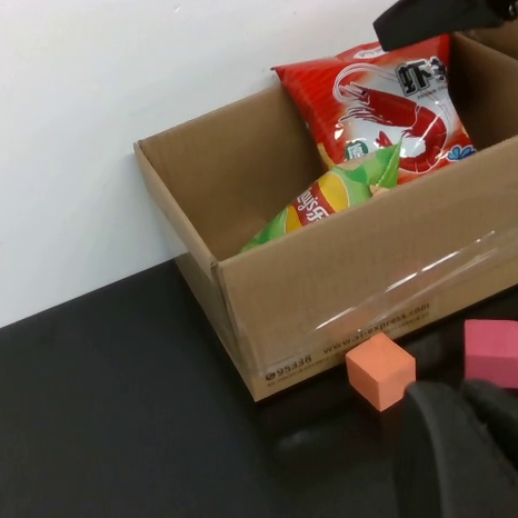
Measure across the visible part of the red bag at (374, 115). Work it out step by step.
Physical size: about 12.2 cm
Edges: (311, 132), (449, 96)
Apparent size = sqrt((449 - 311)^2 + (132 - 96)^2) = 143 px
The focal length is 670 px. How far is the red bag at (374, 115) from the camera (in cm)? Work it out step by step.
Depth = focal length * physical size / apparent size = 670 * 12.2 / 143 = 57.2 cm
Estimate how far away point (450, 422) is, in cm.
9.4
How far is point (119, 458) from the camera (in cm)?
53.2
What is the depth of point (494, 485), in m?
0.079
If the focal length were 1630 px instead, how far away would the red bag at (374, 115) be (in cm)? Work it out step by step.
Depth = focal length * physical size / apparent size = 1630 * 12.2 / 143 = 139.1 cm
